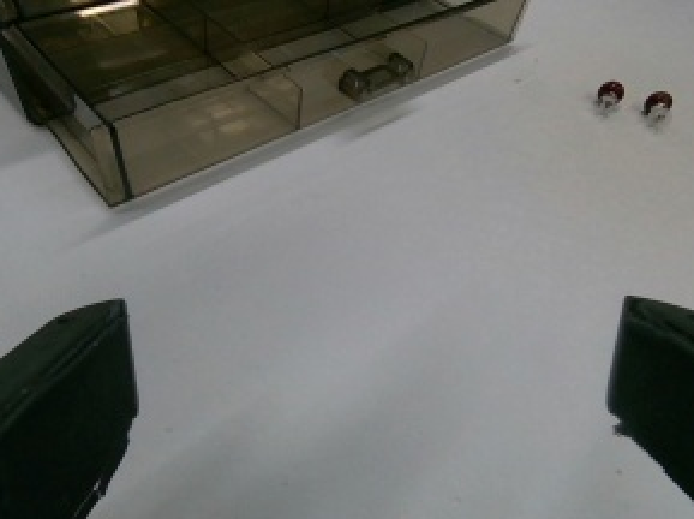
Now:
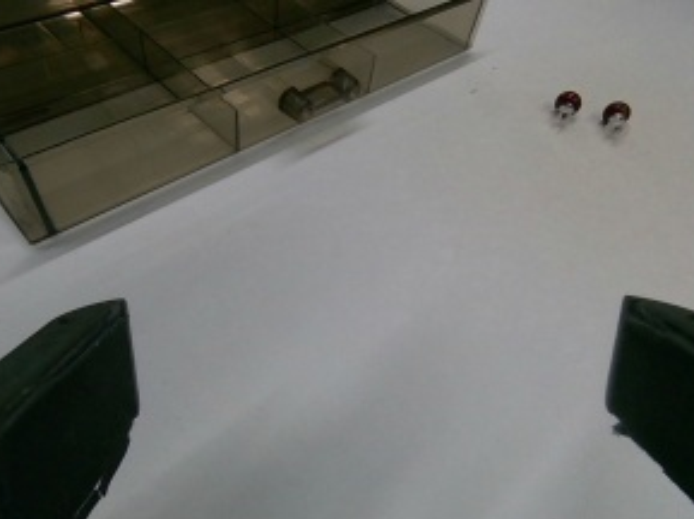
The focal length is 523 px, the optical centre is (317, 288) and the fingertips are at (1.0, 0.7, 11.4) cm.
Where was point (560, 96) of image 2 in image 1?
[603, 86]
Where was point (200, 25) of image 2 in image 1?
[250, 15]
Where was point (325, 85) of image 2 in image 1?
[381, 68]
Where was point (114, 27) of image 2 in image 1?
[180, 11]
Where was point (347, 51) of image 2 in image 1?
[400, 37]
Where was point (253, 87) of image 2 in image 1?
[316, 67]
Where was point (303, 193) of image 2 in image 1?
[360, 170]
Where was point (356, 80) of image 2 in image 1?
[411, 64]
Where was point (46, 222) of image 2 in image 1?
[125, 186]
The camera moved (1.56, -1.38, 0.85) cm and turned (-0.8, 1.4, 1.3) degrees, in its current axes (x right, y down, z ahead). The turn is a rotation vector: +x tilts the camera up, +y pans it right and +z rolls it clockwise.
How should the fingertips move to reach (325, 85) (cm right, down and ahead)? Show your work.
Same point in image 1: (381, 68)
Lens distortion: small
Without the rotation = (381, 68) rotated by (0.8, -1.4, -1.3) degrees = (363, 59)
Disparity in x = 363 − 325 = 38 px
Pixels from centre = 363 − 317 = 46 px
Depth = (focal length × move right − pixels from centre × move ahead) / disparity = (523 × 1.56 − 46 × 0.85) / 38 = (815.88 − 39.1) / 38 = 776.78 / 38 = 20.4 cm
Right of the camera = (x − centre x) × depth / focal length = (325 − 317) × 20.4 / 523 = 0.3 cm
Down from the camera = (y − centre y) × depth / focal length = (85 − 288) × 20.4 / 523 = -7.9 cm
From the fingertips = (right, down, depth) − fingertips = (0.3, -7.9, 20.4) − (1.0, 0.7, 11.4) = (-0.7, -8.6, 9.0) cm
Between the fingers? no
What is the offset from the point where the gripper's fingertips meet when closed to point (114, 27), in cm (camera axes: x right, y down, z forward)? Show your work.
Same point in image 1: (180, 11)
Lens distortion: small
Without the rotation = (180, 11) rotated by (0.8, -1.4, -1.3) degrees = (159, 3)
Disparity in x = 159 − 114 = 45 px
Pixels from centre = 159 − 317 = -158 px
Depth = (focal length × move right − pixels from centre × move ahead) / disparity = (523 × 1.56 − (-158) × 0.85) / 45 = (815.88 − (-134.3)) / 45 = 950.18 / 45 = 21.1 cm
Right of the camera = (x − centre x) × depth / focal length = (114 − 317) × 21.1 / 523 = -8.2 cm
Down from the camera = (y − centre y) × depth / focal length = (27 − 288) × 21.1 / 523 = -10.5 cm
From the fingertips = (right, down, depth) − fingertips = (-8.2, -10.5, 21.1) − (1.0, 0.7, 11.4) = (-9.2, -11.2, 9.7) cm
Between the fingers? no
